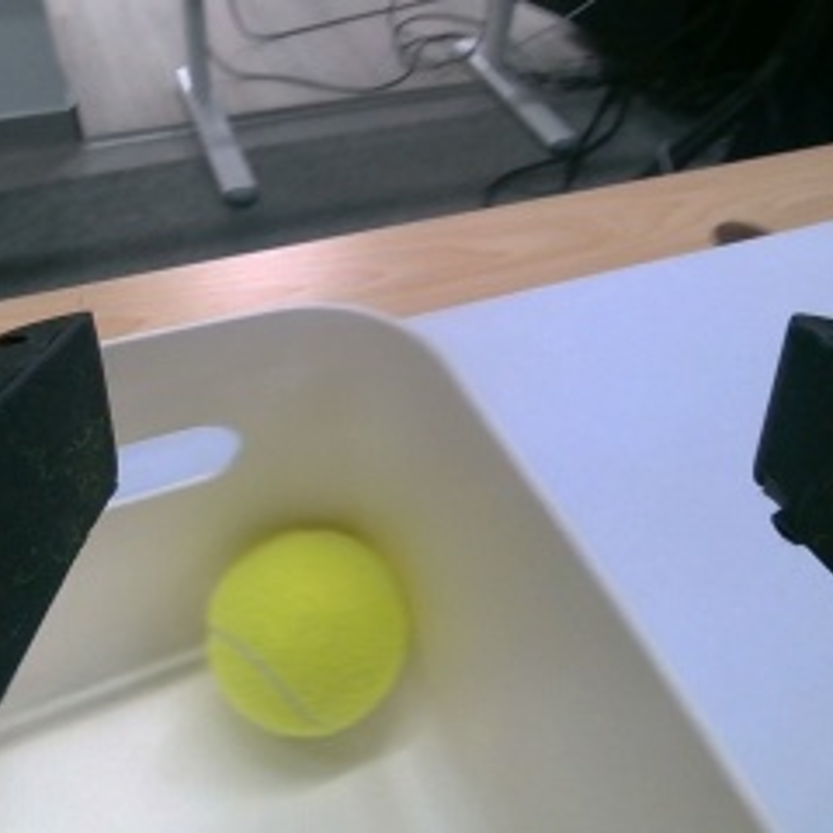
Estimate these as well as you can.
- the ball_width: 0.065 m
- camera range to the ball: 0.234 m
